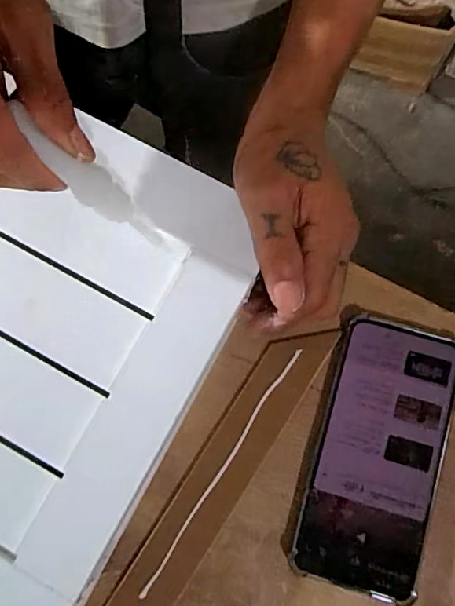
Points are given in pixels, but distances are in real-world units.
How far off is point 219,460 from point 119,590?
0.10 m

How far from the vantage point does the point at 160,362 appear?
270mm

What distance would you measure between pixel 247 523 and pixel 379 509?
0.270 feet

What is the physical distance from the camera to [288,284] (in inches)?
10.40

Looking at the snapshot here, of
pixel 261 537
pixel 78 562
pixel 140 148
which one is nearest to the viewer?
pixel 78 562

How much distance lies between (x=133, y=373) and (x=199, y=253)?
0.249 ft

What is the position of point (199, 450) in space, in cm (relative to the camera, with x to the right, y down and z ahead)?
(-1.8, 9.6, 32.0)

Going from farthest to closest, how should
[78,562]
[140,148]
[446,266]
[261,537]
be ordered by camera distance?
[446,266], [261,537], [140,148], [78,562]

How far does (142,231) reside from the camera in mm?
262

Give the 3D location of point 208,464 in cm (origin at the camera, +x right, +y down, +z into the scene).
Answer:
(-1.2, 10.4, 31.6)

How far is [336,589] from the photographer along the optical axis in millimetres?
305

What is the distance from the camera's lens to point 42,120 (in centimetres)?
21.6

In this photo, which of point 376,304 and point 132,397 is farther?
point 376,304

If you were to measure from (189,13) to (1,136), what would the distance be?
0.729ft

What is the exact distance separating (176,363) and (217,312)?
3.6cm

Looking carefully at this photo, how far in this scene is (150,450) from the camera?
262mm

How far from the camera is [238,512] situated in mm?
311

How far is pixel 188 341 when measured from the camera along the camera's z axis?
27.2cm

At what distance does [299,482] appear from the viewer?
0.32 m

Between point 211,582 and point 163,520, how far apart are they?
0.05 metres

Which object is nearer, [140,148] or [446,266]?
[140,148]

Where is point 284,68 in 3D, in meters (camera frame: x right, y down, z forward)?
(0.032, -0.132, 0.281)

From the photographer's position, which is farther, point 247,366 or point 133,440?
point 247,366
